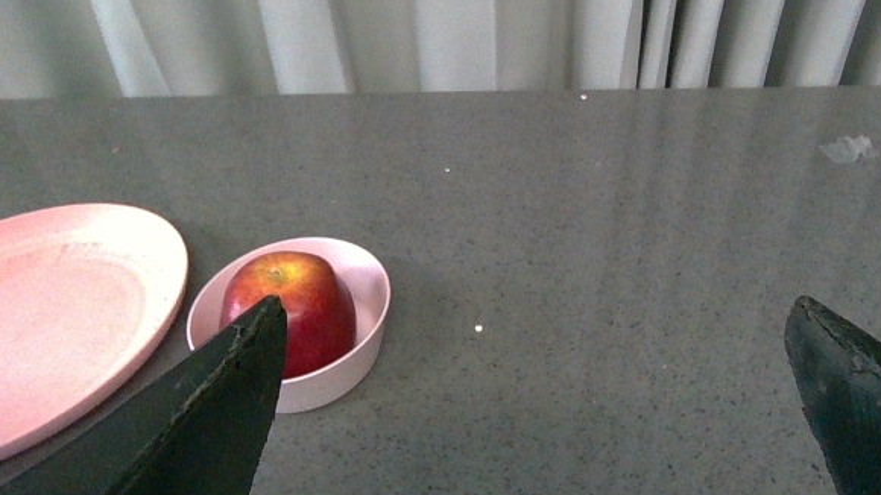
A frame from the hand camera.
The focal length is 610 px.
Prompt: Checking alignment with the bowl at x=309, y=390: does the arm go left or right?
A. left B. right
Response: A

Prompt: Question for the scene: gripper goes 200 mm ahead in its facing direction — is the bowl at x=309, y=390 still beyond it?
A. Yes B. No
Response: B

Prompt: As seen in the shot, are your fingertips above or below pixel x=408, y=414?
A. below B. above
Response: B

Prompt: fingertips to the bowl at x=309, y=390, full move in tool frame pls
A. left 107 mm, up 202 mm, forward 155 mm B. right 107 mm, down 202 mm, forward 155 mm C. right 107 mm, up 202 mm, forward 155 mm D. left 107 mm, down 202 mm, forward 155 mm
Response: D

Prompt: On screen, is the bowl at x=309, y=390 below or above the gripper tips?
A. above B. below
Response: B

